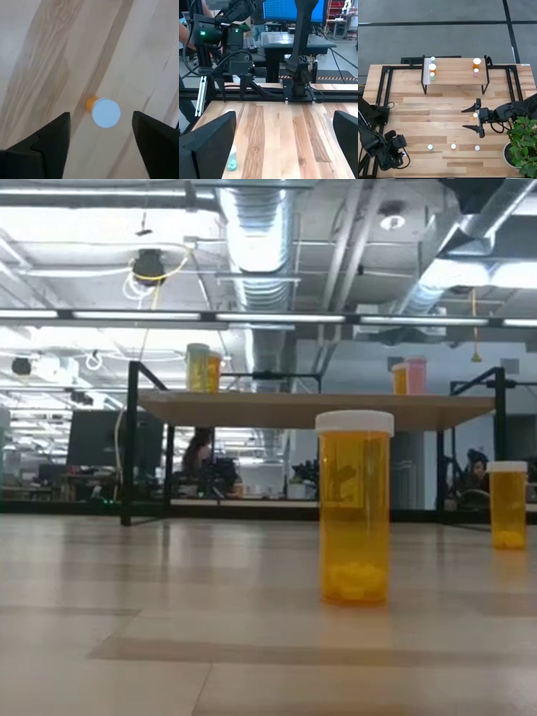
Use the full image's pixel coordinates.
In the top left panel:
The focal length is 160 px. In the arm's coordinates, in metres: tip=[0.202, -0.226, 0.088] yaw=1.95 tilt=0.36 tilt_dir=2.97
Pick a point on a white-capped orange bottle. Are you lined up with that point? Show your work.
White-capped orange bottle: pixel (103, 112)
Spot straight below the gripper: (89, 109)
Gap right in the image ~ 0.013 m
Gap up in the image ~ -0.003 m
Image right, in the arm's axes = (cos(yaw), sin(yaw)) = (cos(1.95), sin(1.95)) = (-0.370, 0.929)
Image up, in the arm's axes = (-sin(yaw), cos(yaw)) = (-0.929, -0.370)
Move = gap right * image right + gap up * image up = 0.013 * (-0.370, 0.929) + (-0.003) * (-0.929, -0.370) = (-0.002, 0.013) m
Goal = tip + move = (0.202, -0.226) + (-0.002, 0.013) = (0.200, -0.213) m
Distance to move = sqrt((-0.002)**2 + 0.013**2) = 0.013 m
Lined up (within 0.02 m)? 0.013 < 0.02, so yes
